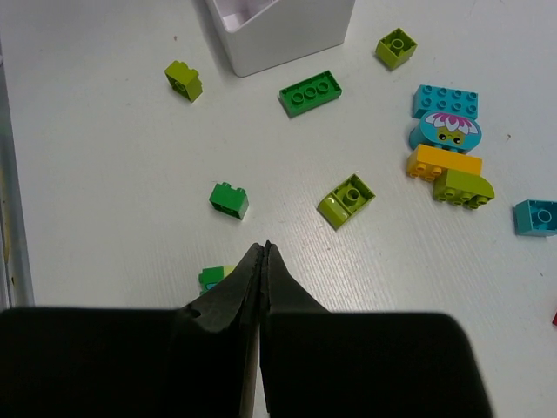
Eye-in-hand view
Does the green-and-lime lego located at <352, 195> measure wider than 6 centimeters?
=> No
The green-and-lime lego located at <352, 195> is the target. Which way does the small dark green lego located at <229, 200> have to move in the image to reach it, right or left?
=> right
